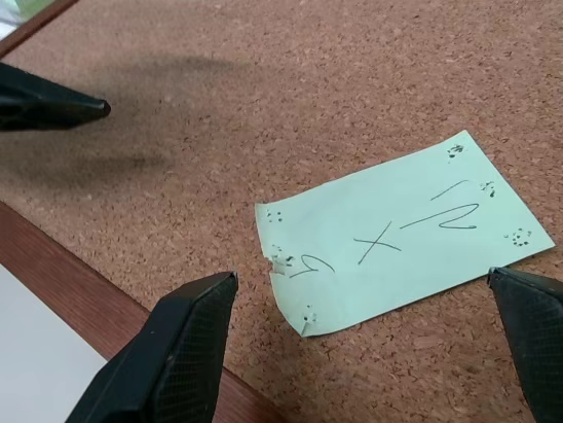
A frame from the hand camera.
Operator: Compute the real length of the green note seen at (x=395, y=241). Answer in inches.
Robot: Roughly 3 inches.
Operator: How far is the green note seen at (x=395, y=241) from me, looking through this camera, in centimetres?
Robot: It's 12 centimetres away.
